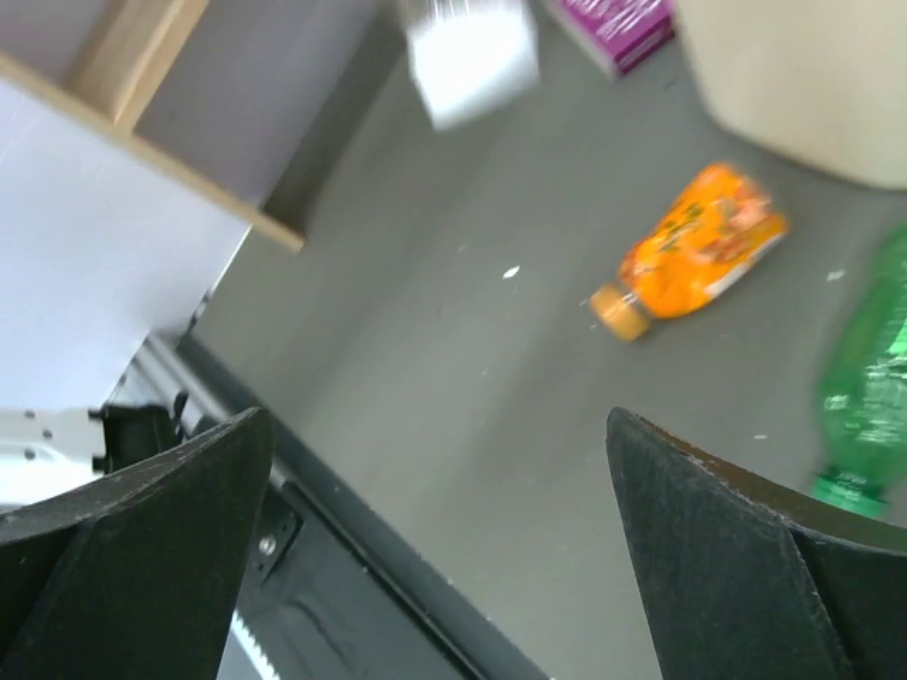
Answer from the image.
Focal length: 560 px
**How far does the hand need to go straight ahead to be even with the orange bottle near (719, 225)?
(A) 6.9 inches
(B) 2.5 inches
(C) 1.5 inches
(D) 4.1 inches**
A

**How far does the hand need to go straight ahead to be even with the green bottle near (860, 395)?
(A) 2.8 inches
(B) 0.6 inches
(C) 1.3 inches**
A

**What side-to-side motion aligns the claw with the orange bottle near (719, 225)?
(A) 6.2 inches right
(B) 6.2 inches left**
A

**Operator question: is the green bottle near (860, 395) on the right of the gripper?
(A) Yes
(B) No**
A

